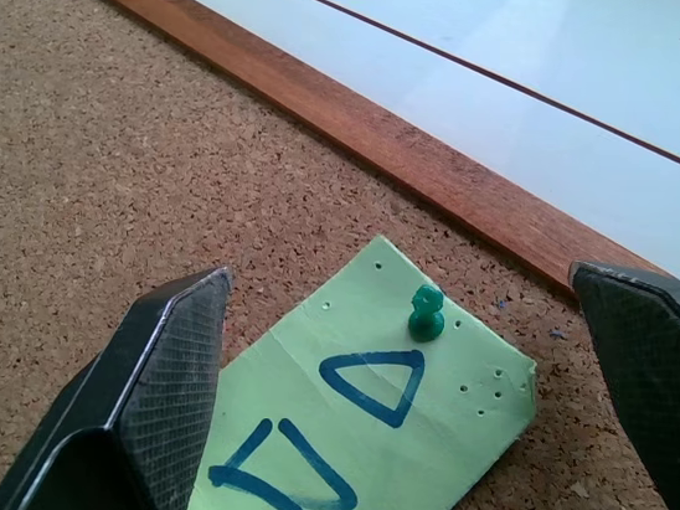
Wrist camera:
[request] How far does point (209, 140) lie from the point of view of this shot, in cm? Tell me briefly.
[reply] Point (209, 140) lies at roughly 14.5 cm from the camera.
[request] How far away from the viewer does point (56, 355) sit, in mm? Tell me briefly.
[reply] The z-distance from the camera to point (56, 355) is 114 mm.
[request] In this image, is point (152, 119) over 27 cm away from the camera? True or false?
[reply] false
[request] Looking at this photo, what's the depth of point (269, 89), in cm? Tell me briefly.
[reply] Measured from the camera, point (269, 89) is 15.2 cm away.
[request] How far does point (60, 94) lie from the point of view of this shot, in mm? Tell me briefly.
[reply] Along the camera's viewing axis, point (60, 94) is 159 mm out.
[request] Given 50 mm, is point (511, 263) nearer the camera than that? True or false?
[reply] false
